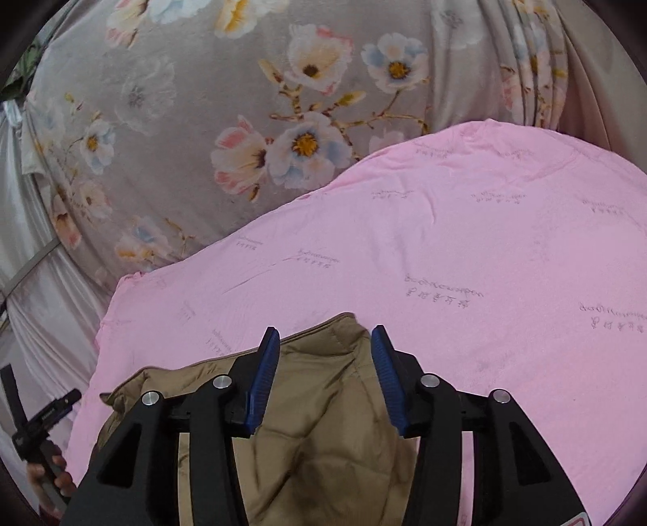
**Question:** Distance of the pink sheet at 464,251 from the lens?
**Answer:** It's roughly 29.6 cm from the lens.

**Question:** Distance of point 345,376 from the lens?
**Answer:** It's roughly 20.1 cm from the lens.

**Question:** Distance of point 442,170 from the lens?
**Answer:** It's roughly 48.7 cm from the lens.

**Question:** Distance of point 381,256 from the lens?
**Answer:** It's roughly 36.7 cm from the lens.

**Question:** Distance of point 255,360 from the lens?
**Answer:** It's roughly 9.0 cm from the lens.

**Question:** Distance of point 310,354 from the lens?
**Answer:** It's roughly 22.6 cm from the lens.

